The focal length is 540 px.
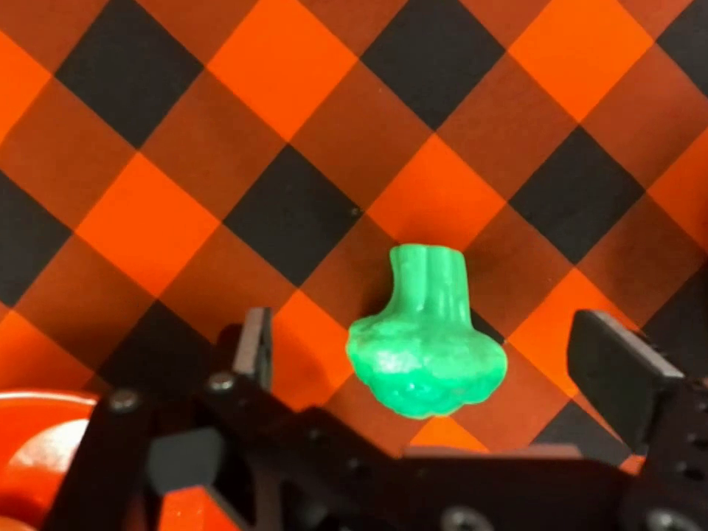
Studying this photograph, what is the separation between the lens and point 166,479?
10.8cm

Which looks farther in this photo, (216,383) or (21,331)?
(21,331)

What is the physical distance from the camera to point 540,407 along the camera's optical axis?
0.238 metres

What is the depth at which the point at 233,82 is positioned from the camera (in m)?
0.199

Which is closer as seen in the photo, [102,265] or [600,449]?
[102,265]

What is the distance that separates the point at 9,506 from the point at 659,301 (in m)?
0.285

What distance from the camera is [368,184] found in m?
0.212

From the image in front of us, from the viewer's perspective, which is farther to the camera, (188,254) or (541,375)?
(541,375)

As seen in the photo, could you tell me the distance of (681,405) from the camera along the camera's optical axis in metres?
0.111

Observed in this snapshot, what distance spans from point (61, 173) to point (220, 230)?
63 mm

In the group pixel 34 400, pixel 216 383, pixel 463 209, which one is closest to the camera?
pixel 216 383

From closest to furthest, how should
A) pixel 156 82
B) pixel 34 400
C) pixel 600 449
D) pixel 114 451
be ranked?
pixel 114 451 → pixel 34 400 → pixel 156 82 → pixel 600 449

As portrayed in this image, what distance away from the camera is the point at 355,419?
0.230 m

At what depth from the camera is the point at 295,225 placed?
21.2 centimetres

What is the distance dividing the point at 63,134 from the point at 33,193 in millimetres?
26

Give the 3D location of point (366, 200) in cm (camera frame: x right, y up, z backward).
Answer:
(0.5, 2.5, -21.3)

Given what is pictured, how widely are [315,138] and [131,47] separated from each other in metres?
0.075

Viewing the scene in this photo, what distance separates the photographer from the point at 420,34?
0.667 ft

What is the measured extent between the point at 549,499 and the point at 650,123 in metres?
0.180

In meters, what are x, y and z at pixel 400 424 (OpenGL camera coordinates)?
(0.020, -0.068, -0.232)

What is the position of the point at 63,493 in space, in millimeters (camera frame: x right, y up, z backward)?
(-46, -36, -82)

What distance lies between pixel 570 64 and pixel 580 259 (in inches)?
3.00

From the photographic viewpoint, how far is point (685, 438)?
0.097 metres
